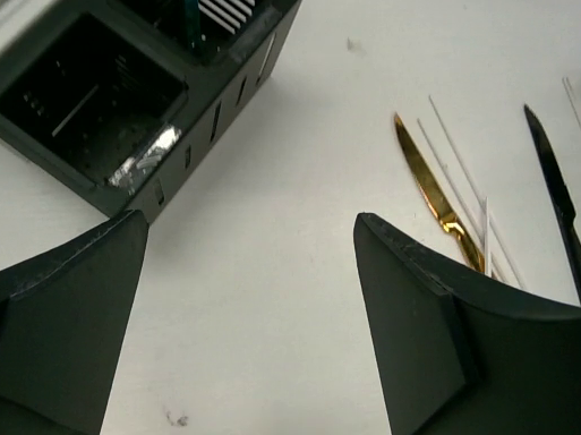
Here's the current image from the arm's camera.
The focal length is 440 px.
Would nudging the camera rightward bring the black knife @ <563, 207> closer to the middle of the view?
=> Yes.
Sorting the gold knife @ <437, 203> and the black knife @ <563, 207> by pixel x in descending order, which comes first, the black knife @ <563, 207> or the gold knife @ <437, 203>?
=> The black knife.
